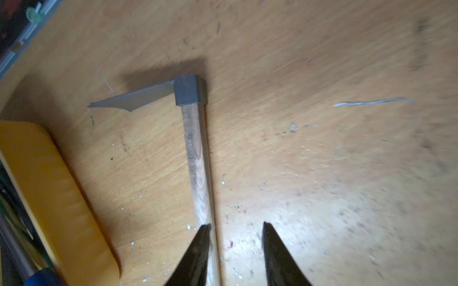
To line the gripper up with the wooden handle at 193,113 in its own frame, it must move three centimetres up.
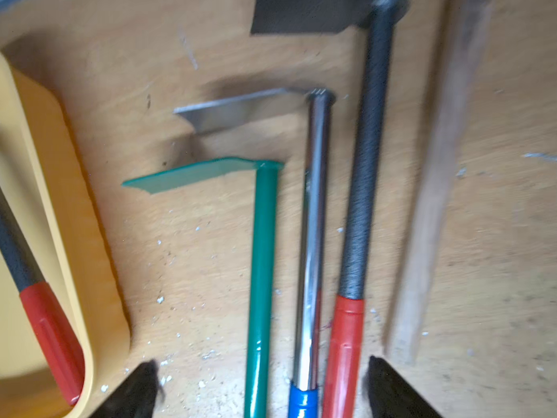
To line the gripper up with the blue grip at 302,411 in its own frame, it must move fifteen centimetres down.
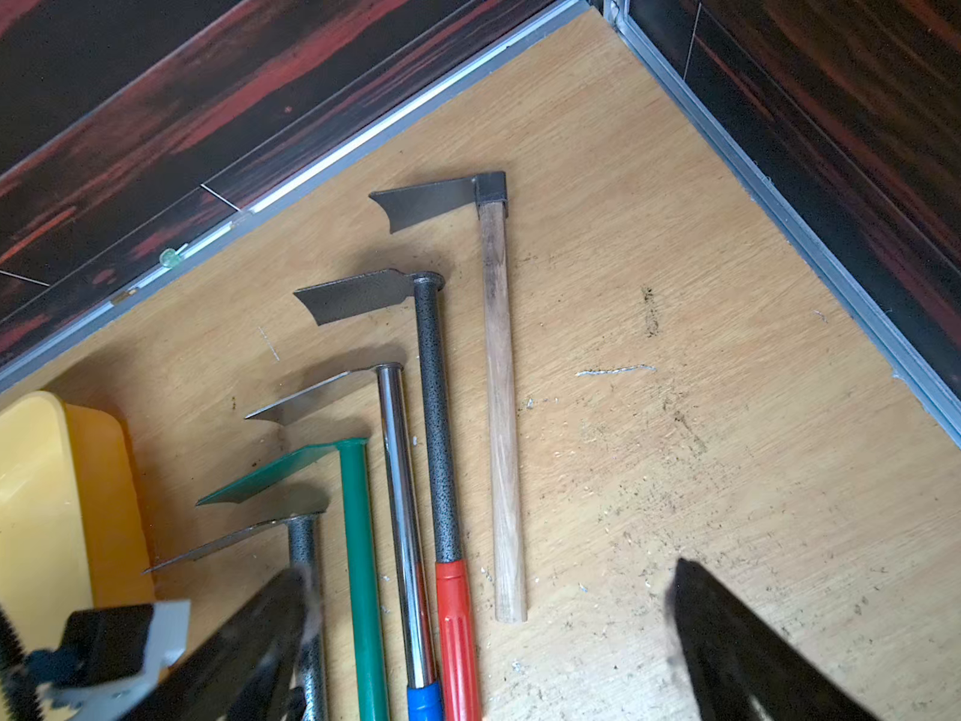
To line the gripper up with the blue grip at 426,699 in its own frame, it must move twenty-six centimetres down.
